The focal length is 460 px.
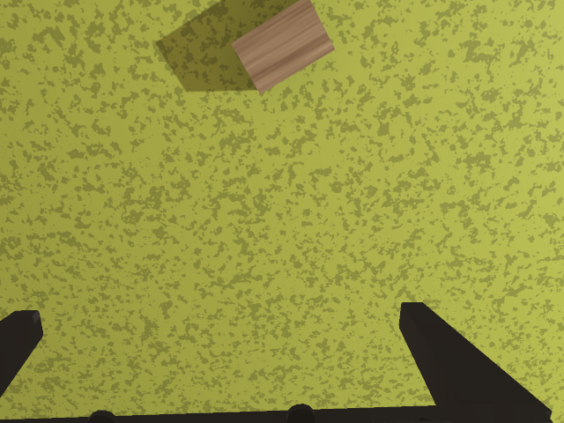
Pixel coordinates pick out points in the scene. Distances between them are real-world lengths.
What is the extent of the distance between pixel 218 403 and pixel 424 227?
0.30 m

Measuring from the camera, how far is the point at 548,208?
434mm

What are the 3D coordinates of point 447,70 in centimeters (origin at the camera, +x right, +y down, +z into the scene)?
(14.1, -12.0, 38.8)

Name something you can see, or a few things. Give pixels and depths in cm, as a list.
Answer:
- block (283,45): 34.9 cm

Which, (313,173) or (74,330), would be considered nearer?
(313,173)

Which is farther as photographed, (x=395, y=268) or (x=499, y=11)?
(x=395, y=268)

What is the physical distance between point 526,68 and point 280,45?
0.21m

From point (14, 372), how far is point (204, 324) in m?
0.37

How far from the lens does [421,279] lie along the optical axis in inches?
18.09

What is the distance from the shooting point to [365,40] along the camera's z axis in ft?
1.24

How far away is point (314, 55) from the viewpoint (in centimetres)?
35.1

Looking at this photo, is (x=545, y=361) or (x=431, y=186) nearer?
(x=431, y=186)

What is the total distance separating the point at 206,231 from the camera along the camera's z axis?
0.44 meters

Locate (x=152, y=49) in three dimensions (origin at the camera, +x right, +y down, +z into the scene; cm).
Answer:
(-10.8, -13.4, 37.7)

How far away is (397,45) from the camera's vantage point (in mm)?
380

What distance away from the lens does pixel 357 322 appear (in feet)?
1.56

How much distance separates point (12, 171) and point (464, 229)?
425 mm

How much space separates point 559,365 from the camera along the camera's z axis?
1.643 feet
